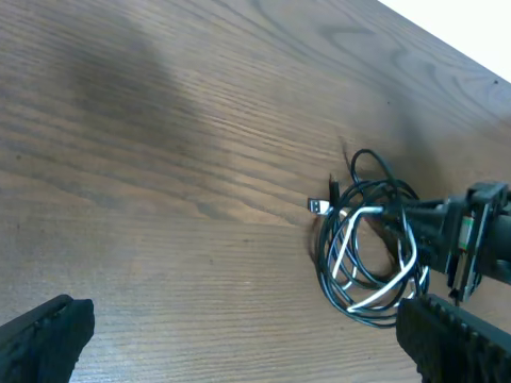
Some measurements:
Input: Tell the distance of the fingers tips to the coil seen at x=372, y=255. Answer in mm.
Output: 328 millimeters
